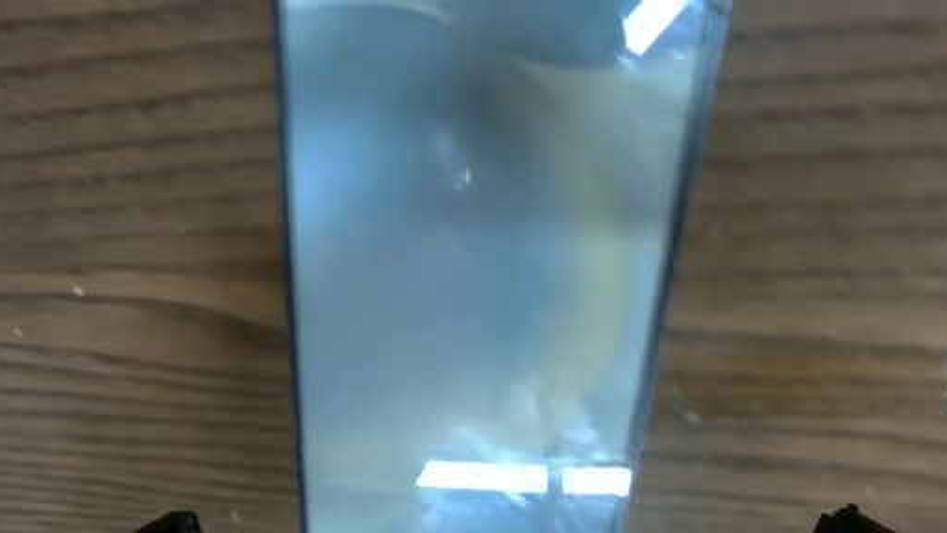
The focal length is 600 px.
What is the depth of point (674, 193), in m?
0.110
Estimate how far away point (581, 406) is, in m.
0.126
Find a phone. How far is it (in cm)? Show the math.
Location: (479, 317)
Edge pixels: (289, 322), (661, 322)
Size in pixels = 661 - 289 = 372 px
Actual size ≈ 7.5 cm
Depth = focal length · actual size / size in pixels = 600 · 7.5 / 372 = 12.1 cm
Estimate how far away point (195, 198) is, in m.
0.122
